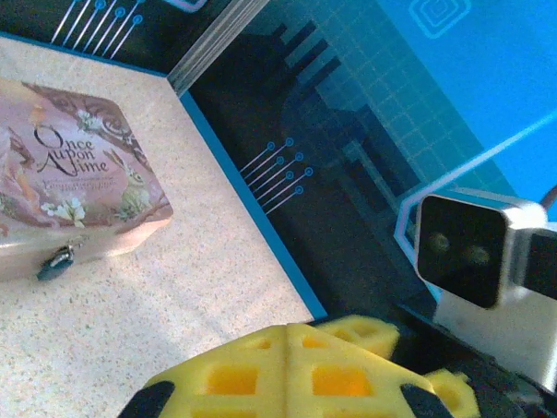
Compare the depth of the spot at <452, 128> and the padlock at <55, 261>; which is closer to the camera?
padlock at <55, 261>
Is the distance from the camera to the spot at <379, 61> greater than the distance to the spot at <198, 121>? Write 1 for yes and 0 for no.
0
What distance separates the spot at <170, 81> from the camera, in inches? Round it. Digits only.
31
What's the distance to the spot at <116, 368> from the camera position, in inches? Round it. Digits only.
14
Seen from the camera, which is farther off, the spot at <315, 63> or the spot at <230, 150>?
spot at <230, 150>
